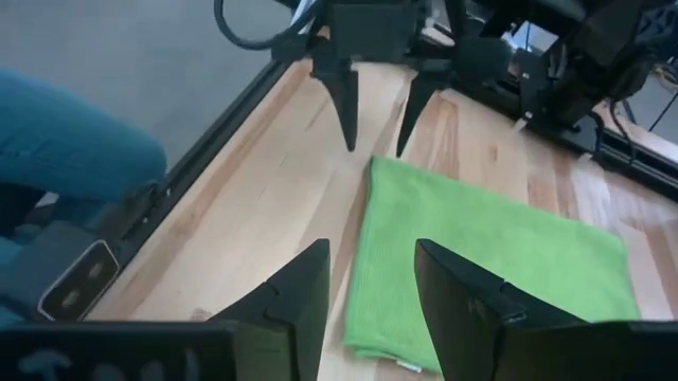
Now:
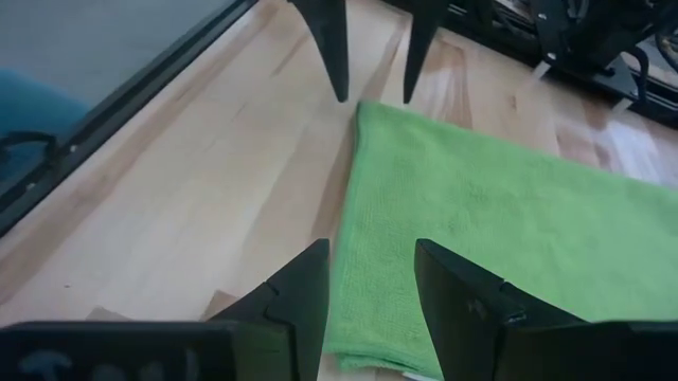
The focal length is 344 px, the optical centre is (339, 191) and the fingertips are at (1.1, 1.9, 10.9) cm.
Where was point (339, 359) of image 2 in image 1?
[354, 350]
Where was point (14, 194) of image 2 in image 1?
[136, 226]
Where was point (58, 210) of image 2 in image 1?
[165, 239]
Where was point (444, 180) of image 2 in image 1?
[433, 221]
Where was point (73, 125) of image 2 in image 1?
[168, 174]
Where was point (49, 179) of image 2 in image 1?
[156, 215]
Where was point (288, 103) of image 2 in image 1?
[318, 154]
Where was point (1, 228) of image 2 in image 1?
[132, 251]
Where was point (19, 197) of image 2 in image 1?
[139, 228]
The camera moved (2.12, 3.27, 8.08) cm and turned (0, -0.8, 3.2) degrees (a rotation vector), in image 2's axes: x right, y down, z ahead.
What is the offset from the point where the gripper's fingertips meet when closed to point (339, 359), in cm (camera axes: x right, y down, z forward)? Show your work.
Same point in image 1: (354, 350)
Lens distortion: small
With the camera's turn undone = (354, 350) rotated by (0, 0.8, -3.2) degrees = (368, 349)
Shift in x = 368 - 339 = 29 px
Pixels from centre = 368 - 339 = 29 px
Depth = (focal length × move right - pixels from centre × move ahead) / shift = (344 × 2.12 - 29 × 8.08) / 29 = (729.28 - 234.32) / 29 = 494.96 / 29 = 17.1 cm
Right of the camera = (x - centre x) × depth / focal length = (339 - 339) × 17.1 / 344 = 0.0 cm
Down from the camera = (y - centre y) × depth / focal length = (359 - 191) × 17.1 / 344 = 8.4 cm
Offset = (right, down, depth) - fingertips = (0.0, 8.4, 17.1) - (1.1, 1.9, 10.9) = (-1.1, 6.5, 6.2) cm
Is that point where the fingertips would close? no
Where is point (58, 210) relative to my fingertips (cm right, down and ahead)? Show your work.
Same point in image 1: (165, 239)
Lens distortion: small
With the camera's turn undone = (165, 239) rotated by (0, 0.8, -3.2) degrees = (174, 248)
Shift in x = 174 - 58 = 116 px
Pixels from centre = 174 - 339 = -165 px
Depth = (focal length × move right - pixels from centre × move ahead) / shift = (344 × 2.12 - (-165) × 8.08) / 116 = (729.28 - (-1333.2)) / 116 = 2062.48 / 116 = 17.8 cm
Right of the camera ≈ -14.7 cm
Down from the camera ≈ 1.0 cm
Offset = (right, down, depth) - fingertips = (-14.7, 1.0, 17.8) - (1.1, 1.9, 10.9) = (-15.8, -0.9, 6.9) cm
Is that point where the fingertips would close? no
